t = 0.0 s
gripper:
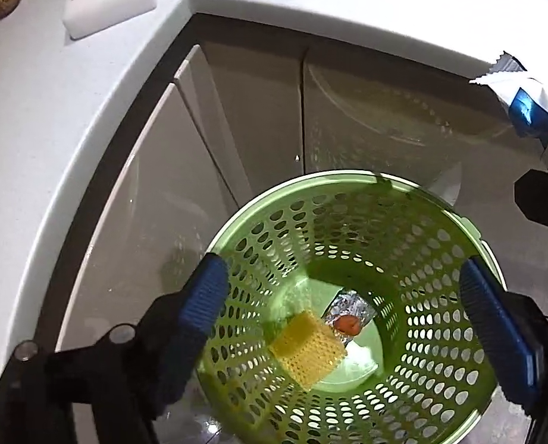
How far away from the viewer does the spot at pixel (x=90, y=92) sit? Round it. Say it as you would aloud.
seven inches
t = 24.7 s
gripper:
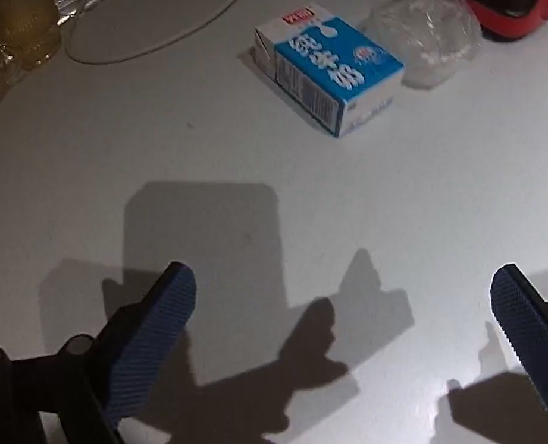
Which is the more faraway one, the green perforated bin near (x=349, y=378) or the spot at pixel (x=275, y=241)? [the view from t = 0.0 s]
the green perforated bin near (x=349, y=378)
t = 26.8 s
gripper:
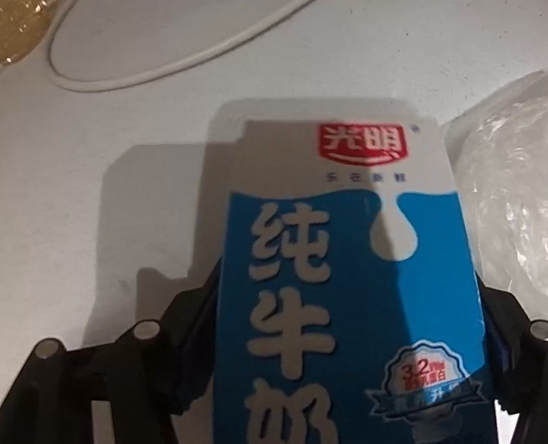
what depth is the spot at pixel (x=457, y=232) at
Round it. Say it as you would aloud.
three inches
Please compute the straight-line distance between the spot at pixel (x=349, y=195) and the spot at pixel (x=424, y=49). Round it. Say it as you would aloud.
five inches
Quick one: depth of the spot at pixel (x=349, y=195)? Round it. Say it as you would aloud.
four inches
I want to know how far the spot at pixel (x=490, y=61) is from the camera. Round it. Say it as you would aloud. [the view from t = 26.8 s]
six inches
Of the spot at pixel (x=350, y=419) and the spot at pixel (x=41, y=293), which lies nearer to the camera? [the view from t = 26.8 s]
the spot at pixel (x=350, y=419)
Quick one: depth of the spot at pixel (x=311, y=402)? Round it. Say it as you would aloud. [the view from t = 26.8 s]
three inches
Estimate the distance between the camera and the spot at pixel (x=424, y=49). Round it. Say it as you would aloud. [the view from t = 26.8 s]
seven inches
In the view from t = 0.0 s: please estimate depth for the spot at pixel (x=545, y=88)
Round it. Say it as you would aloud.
three inches
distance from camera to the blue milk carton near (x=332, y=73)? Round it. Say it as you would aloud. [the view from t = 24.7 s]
nine inches
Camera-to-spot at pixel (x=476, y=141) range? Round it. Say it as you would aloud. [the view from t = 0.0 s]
ten inches
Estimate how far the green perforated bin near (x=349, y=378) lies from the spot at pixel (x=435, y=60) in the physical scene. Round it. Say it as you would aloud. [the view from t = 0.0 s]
eighteen inches
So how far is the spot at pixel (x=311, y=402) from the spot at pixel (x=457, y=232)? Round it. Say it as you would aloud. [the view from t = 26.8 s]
two inches
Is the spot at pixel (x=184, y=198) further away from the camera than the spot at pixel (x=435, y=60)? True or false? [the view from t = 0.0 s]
true
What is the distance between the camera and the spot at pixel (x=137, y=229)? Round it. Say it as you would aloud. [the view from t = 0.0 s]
ten inches
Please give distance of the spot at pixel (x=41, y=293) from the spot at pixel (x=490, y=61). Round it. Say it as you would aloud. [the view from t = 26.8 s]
ten inches
